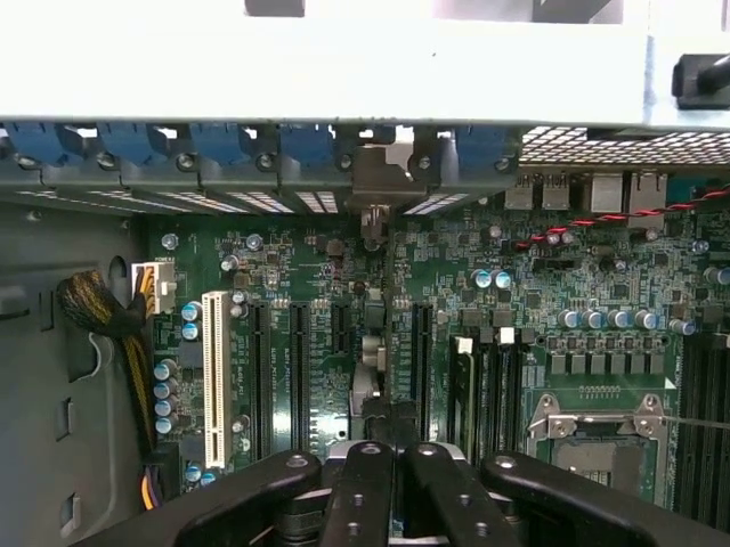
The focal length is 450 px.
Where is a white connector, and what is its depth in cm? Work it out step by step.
Location: (217, 301)
Opposite edges: (215, 291), (218, 467)
Size in the image = sqrt((218 - 215)**2 + (467 - 291)**2) = 176 px
True size ~ 8.6 cm
Distance = focal length * true size / size in the image = 450 * 8.6 / 176 = 22.0 cm
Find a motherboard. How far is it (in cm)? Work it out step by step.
Location: (541, 348)
Opposite edges: (153, 338), (684, 356)
Size in the image = sqrt((684 - 153)**2 + (356 - 338)**2) = 531 px
True size ~ 27.5 cm
Distance = focal length * true size / size in the image = 450 * 27.5 / 531 = 23.3 cm
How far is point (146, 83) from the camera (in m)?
0.073
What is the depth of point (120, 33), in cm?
7.2
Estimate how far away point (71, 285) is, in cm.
15.7
